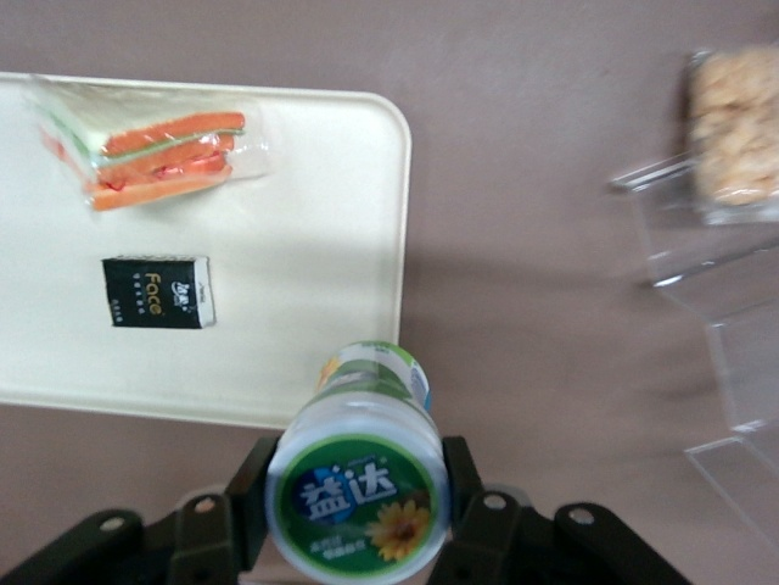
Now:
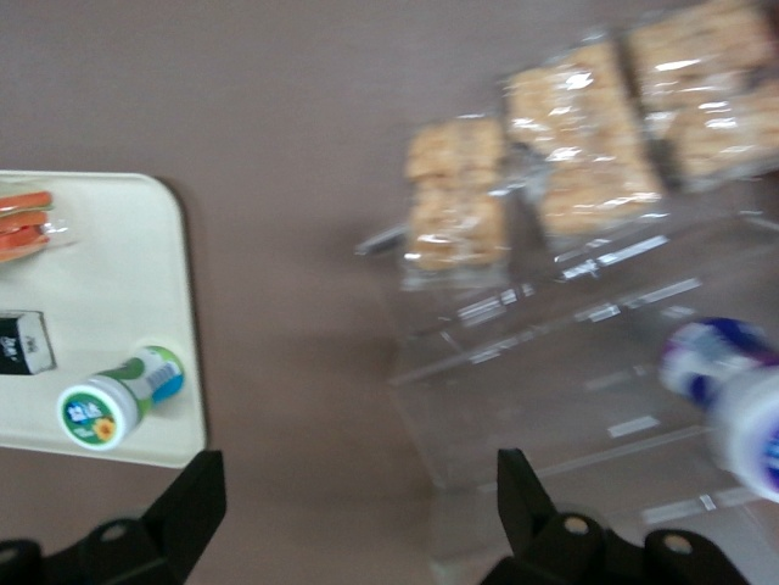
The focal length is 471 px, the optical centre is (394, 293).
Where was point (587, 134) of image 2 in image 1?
out of view
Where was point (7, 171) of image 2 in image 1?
[198, 86]
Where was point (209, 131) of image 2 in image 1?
[454, 50]
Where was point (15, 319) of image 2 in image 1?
[191, 263]
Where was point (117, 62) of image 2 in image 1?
out of view
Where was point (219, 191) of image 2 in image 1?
[454, 120]
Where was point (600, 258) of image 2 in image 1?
out of view
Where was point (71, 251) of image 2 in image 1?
[257, 185]
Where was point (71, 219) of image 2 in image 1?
[263, 147]
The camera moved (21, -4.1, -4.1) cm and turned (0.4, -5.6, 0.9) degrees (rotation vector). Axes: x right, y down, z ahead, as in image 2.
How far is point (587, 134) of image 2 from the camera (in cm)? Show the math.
Same point in image 1: out of view, so can't triangulate
Estimated depth ~ 27.4 cm
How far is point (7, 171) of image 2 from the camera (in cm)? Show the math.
Same point in image 1: (198, 86)
Lens distortion: small
With the camera's turn undone = (198, 86) rotated by (-0.4, 5.6, -0.9) degrees = (248, 100)
Parallax in x = 248 - 7 = 241 px
Pixels from centre = 248 - 394 = -146 px
Depth = (focal length * move right - pixels from centre * move ahead) / parallax = (471 * 21 - (-146) * (-4.1)) / 241 = (9891 - 598.6) / 241 = 9292.4 / 241 = 38.6 cm
